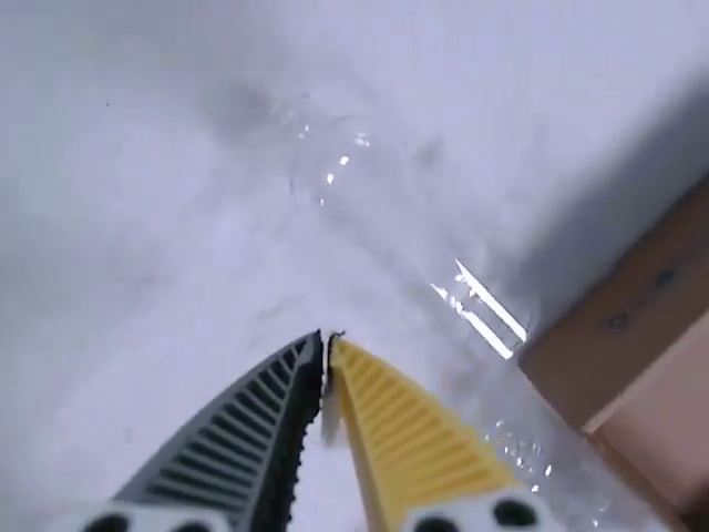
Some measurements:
<question>What depth would a depth sensor at the camera report for the box at (637, 321)?
[A] 767 millimetres
[B] 92 millimetres
[C] 187 millimetres
[D] 378 millimetres</question>
<answer>C</answer>
<question>Which is more close to camera, point (500, 495) or point (181, 70)?
[A] point (181, 70)
[B] point (500, 495)</question>
<answer>B</answer>
<question>Estimate the distance between the camera and point (695, 27).
[A] 539 millimetres
[B] 122 millimetres
[C] 200 millimetres
[D] 329 millimetres</question>
<answer>C</answer>
<question>Tell me if point (676, 262) is farther away than point (439, 449).
[A] No
[B] Yes</question>
<answer>B</answer>
<question>Tell me the distance from the viewpoint to point (183, 295).
[A] 199 millimetres
[B] 95 millimetres
[C] 417 millimetres
[D] 876 millimetres</question>
<answer>A</answer>
